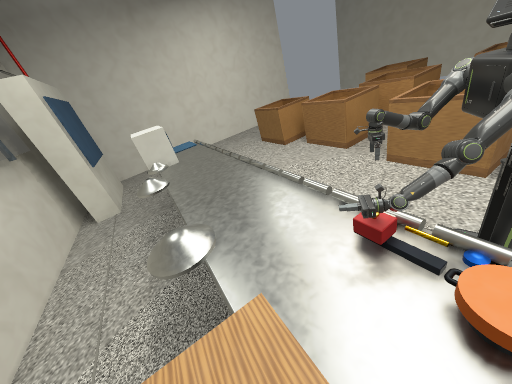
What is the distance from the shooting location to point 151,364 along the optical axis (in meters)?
1.574

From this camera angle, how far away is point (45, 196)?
11.772ft

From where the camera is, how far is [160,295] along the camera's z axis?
2.126 m

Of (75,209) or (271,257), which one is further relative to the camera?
(75,209)

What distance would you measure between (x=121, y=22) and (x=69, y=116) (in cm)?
318.5

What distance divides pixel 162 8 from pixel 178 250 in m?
7.432

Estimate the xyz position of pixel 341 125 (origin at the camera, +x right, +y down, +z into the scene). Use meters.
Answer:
(1.628, -1.267, 3.889)

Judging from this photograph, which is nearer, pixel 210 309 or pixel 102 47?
pixel 210 309

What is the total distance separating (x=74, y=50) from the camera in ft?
16.748

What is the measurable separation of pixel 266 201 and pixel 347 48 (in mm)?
11084

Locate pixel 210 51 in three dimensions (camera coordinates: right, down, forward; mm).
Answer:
(-1476, -4558, 6625)

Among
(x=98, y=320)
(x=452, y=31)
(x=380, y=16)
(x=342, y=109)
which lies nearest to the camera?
(x=98, y=320)

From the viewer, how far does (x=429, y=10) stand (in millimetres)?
6685

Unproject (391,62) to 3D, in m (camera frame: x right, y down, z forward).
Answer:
(5.444, -5.203, 8.204)

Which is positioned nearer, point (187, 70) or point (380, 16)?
point (187, 70)

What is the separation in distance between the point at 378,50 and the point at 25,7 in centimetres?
1099.6

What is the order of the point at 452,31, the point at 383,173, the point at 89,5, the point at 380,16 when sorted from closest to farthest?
1. the point at 383,173
2. the point at 89,5
3. the point at 452,31
4. the point at 380,16

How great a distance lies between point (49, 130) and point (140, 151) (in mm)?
1922

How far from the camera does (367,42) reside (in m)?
8.592

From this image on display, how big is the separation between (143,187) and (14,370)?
1914mm

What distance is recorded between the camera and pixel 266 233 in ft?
4.019

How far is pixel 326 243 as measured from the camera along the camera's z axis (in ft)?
3.410

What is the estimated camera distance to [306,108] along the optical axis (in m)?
4.442
